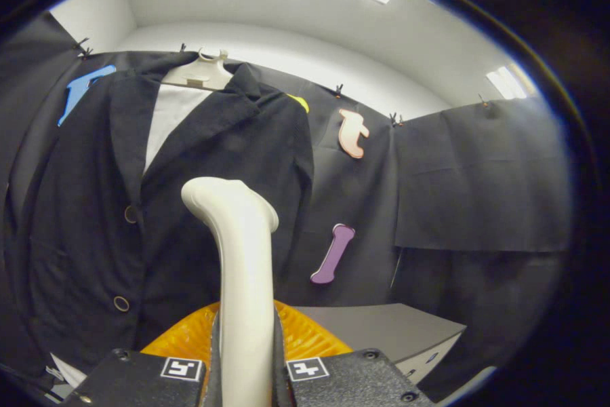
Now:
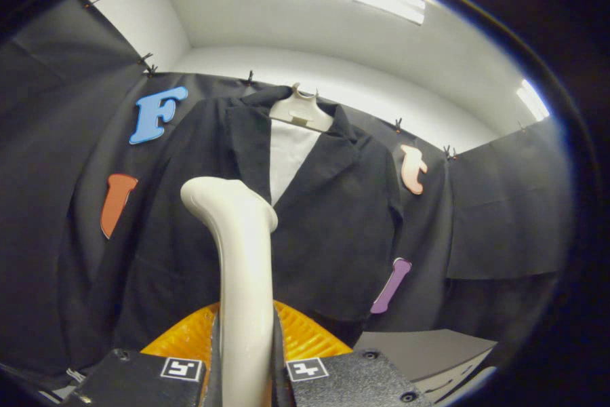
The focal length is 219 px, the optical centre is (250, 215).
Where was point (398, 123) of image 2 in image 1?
[338, 89]
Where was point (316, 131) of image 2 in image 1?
[209, 90]
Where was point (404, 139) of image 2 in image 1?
[345, 104]
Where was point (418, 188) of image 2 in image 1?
[358, 153]
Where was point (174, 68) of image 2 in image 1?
[113, 49]
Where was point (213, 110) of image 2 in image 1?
[107, 83]
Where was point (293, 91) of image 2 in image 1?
[198, 55]
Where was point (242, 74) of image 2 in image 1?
[175, 48]
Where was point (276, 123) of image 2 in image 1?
[164, 87]
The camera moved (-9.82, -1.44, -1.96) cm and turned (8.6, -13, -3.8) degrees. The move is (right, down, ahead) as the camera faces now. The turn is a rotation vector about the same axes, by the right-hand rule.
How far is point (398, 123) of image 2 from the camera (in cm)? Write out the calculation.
In image 1: (338, 89)
Lens distortion: too large to triangulate
Depth ≈ 90.1 cm
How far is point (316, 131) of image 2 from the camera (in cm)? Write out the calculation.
In image 1: (209, 90)
Lens distortion: too large to triangulate
Depth ≈ 33.7 cm
